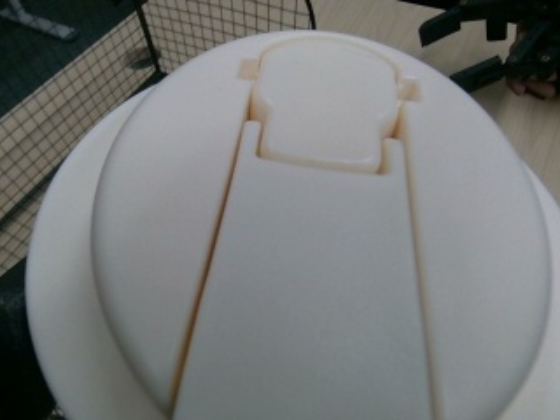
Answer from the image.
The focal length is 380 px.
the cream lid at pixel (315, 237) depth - 6.1 centimetres
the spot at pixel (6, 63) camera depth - 153.2 centimetres
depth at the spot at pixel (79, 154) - 8.0 centimetres
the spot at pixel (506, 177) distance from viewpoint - 7.2 centimetres
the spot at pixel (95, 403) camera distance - 5.5 centimetres
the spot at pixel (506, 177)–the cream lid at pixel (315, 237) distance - 3.8 centimetres
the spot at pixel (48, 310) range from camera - 6.1 centimetres
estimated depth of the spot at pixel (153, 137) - 7.0 centimetres
